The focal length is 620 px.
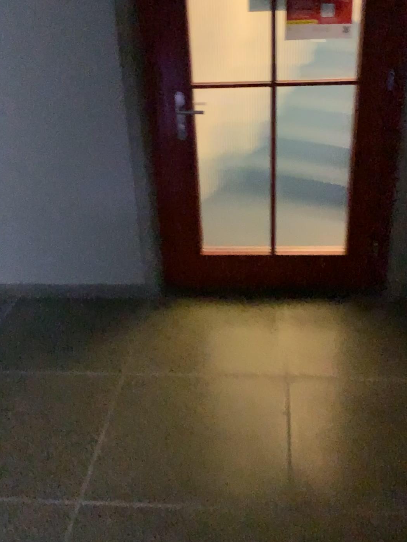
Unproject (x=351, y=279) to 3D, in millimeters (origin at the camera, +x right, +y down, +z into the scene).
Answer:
(784, 44, 3262)

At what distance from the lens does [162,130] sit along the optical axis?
2.96 meters

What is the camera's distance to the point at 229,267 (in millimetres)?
3295

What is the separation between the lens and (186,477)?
2.27m

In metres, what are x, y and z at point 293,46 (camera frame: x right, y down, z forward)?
(0.40, -1.00, 2.71)

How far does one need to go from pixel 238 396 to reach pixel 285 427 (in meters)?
0.26

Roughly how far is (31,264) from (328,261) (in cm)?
158

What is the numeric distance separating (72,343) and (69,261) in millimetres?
511

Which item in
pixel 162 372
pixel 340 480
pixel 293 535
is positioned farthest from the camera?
pixel 162 372

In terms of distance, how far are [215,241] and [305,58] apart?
134 cm

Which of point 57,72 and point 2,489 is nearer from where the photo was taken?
point 2,489

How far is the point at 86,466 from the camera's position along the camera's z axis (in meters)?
2.34

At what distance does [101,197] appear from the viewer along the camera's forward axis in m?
3.11

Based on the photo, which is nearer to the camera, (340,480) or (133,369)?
(340,480)

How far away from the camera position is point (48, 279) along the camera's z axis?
3383 mm

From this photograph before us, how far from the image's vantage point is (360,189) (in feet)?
9.86

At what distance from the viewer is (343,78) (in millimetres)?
2765

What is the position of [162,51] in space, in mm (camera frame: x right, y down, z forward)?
(-185, -989, 2764)

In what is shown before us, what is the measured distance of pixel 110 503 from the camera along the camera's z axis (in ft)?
7.18

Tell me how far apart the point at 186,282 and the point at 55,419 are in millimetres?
1071

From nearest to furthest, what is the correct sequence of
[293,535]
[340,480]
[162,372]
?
[293,535] → [340,480] → [162,372]

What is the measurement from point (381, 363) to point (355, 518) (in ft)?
2.73

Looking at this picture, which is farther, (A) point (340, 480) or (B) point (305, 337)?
(B) point (305, 337)
